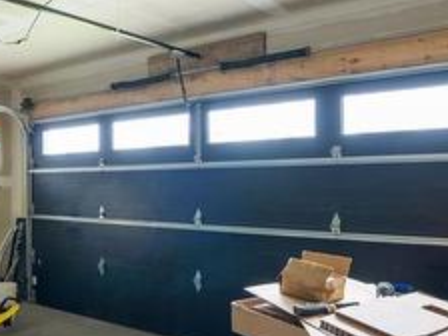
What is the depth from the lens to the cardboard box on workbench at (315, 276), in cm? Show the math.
Opposite edges: (280, 275), (348, 275)
Actual size across the line of sight ≈ 26.0 cm
Size in the image = 348 - 280 = 68 px
Focal length ≈ 490 px
Depth = focal length × actual size / size in the image = 490 × 26.0 / 68 = 187.4 cm
